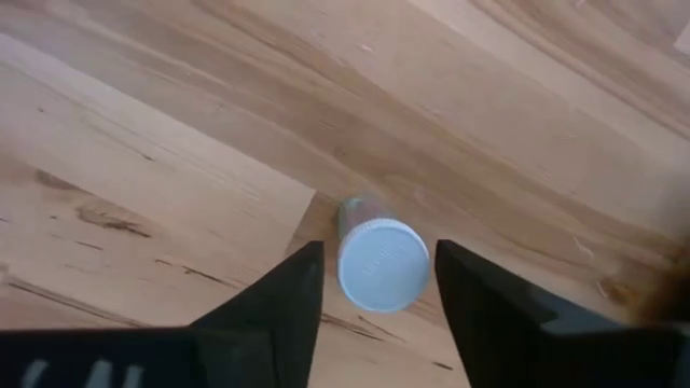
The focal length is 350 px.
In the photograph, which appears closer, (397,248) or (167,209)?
(397,248)

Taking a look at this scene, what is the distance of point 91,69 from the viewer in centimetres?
13.8

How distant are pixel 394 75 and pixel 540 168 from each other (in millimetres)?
79

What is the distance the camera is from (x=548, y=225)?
0.163 meters

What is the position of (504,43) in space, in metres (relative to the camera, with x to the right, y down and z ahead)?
(0.064, -0.064, 0.148)

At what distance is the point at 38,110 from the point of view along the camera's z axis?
5.47 inches

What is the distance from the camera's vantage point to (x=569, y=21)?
0.485 ft

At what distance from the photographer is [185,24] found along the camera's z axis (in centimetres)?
13.8

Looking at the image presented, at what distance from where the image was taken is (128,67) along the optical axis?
0.455 ft

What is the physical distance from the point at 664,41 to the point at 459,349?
165mm

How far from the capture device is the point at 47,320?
15.4 cm

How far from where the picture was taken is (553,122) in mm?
155

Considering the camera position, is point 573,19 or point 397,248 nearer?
point 397,248

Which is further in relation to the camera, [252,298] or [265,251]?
[265,251]

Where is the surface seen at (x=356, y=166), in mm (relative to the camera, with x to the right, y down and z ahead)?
(2, -12, 152)

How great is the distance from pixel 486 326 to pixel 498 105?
0.108 metres

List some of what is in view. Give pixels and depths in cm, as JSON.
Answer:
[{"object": "white-capped bottle", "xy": [382, 262], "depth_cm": 9.4}]

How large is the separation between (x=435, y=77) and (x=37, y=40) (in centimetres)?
15.9
